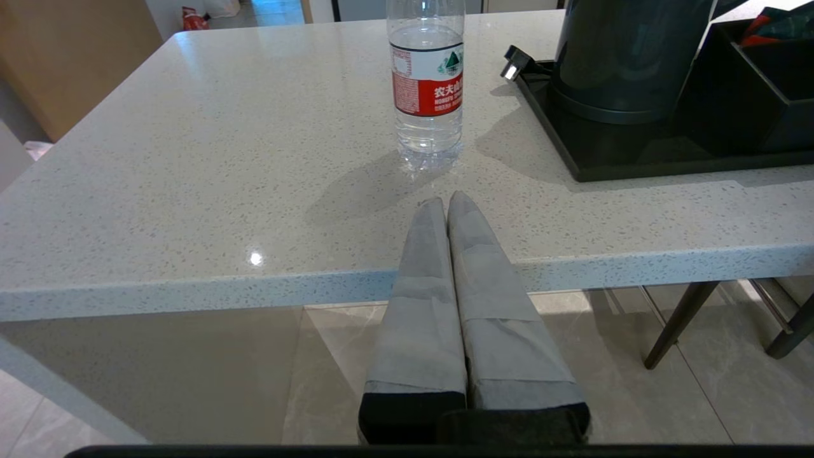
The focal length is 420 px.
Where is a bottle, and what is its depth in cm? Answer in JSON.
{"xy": [425, 21], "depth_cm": 31.7}
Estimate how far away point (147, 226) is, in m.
0.37
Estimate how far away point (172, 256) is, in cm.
34.3
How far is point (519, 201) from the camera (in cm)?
37.3
